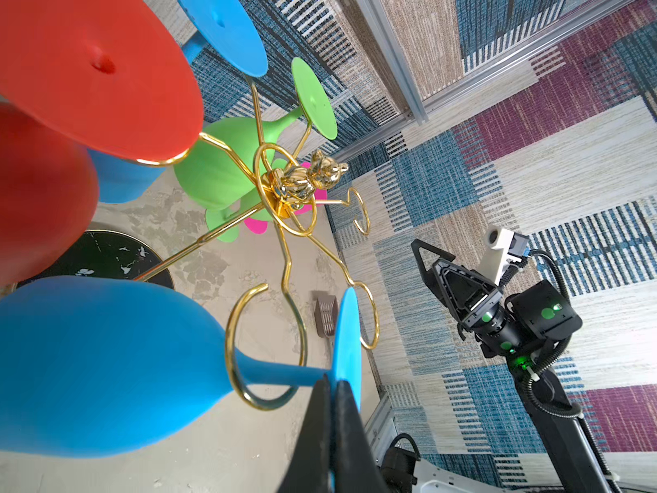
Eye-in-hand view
Q: If you measured straight from the spot at pixel column 379, row 212 to the spot at pixel column 591, row 296 with a ruler, what would you get?
A) 0.563 meters
B) 0.386 meters
A: A)
Q: Is the spot at pixel column 591, row 296 farther from the camera than the spot at pixel column 379, row 212, or is it the other way around?
A) the spot at pixel column 591, row 296
B) the spot at pixel column 379, row 212
A: B)
Q: Is the spot at pixel column 433, row 210 located more distant from the camera compared to the spot at pixel column 570, row 321?
A) No
B) Yes
A: B)
Q: Looking at this photo, what's the depth of the spot at pixel column 101, row 74?
A) 0.143 meters
B) 0.097 meters
C) 0.067 meters
D) 0.208 meters
A: B)
Q: How far is the spot at pixel column 145, row 210 from me, looking through this camera?
A) 0.413 meters
B) 0.909 meters
A: A)
Q: From where this photo was taken, how far away is the spot at pixel column 475, row 104?
A) 4.638 meters
B) 1.374 meters
C) 0.748 meters
D) 2.525 meters
A: C)
